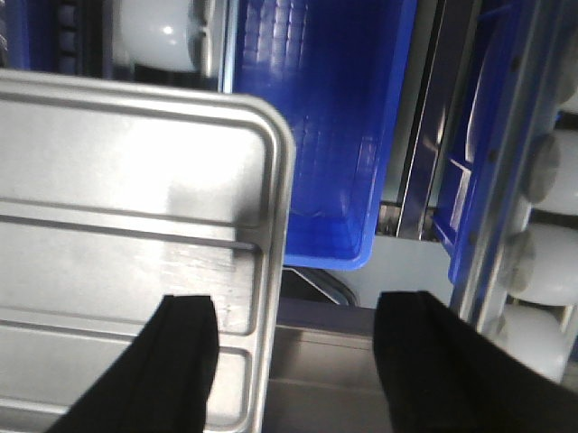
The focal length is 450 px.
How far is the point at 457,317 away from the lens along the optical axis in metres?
0.098

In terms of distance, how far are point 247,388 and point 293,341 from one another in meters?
0.056

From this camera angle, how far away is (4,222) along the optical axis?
154 millimetres

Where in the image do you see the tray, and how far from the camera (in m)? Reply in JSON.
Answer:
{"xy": [118, 172], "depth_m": 0.147}

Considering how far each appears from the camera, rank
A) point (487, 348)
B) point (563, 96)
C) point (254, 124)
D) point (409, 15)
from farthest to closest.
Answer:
1. point (409, 15)
2. point (563, 96)
3. point (254, 124)
4. point (487, 348)

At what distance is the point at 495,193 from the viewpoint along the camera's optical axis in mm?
195

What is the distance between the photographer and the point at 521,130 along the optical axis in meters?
0.195

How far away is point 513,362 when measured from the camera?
0.079 m

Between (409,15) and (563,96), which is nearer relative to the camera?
(563,96)

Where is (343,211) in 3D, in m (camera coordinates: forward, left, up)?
(0.691, -0.087, -0.017)

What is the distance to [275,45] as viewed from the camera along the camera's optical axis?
642 mm

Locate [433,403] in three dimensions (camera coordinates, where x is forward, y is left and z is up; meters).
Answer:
(0.074, -0.024, -0.034)

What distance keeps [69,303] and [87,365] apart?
0.084 feet

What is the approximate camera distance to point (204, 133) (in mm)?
143

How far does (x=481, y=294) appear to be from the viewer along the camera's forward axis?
0.205m

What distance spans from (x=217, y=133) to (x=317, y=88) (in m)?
0.538

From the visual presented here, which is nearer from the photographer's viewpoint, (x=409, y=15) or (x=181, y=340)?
(x=181, y=340)

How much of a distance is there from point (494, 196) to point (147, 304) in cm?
14.9
